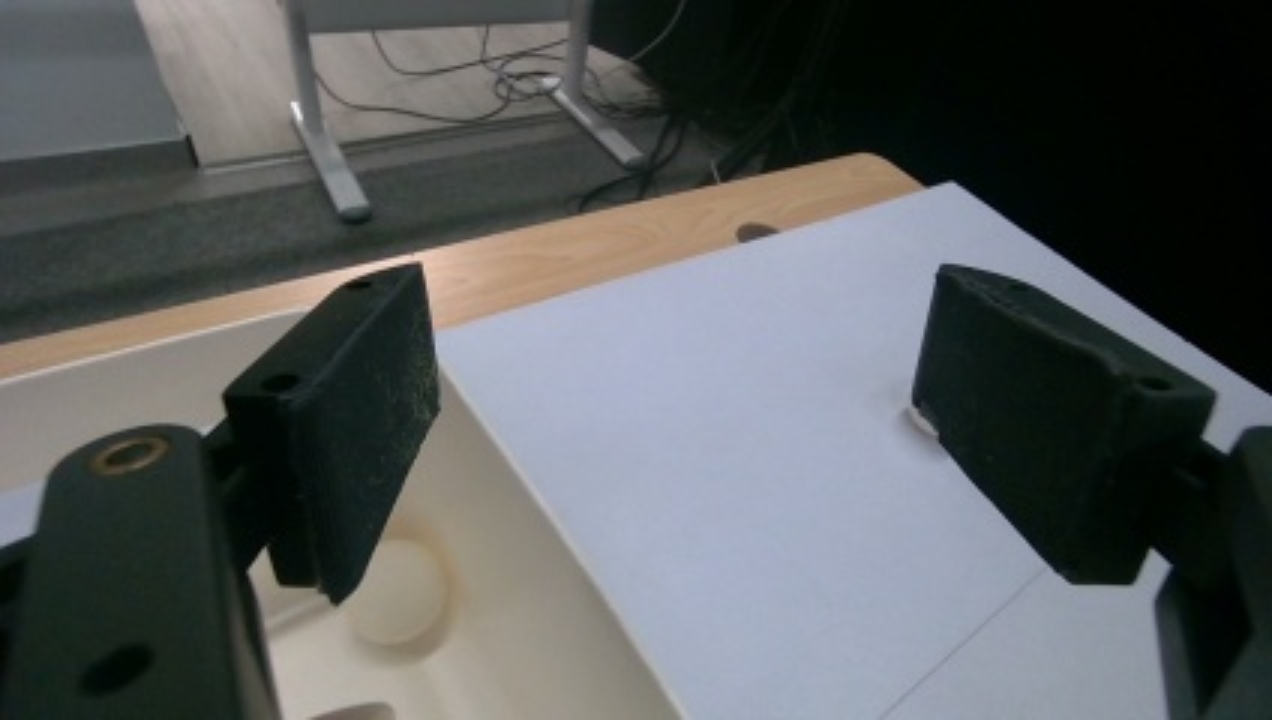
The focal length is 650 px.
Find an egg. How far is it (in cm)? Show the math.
Position in the image: (397, 592)
Opposite edges: (373, 642), (428, 550)
Size in the image = √((428 - 373)² + (642 - 550)²) = 107 px
Real size ≈ 4.4 cm
Distance = focal length · real size / size in the image = 650 · 4.4 / 107 = 26.7 cm
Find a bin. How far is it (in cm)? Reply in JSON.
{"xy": [571, 586], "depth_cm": 16.5}
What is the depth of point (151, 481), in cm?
6.2
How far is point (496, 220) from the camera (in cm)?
163.2
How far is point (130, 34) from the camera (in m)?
1.35
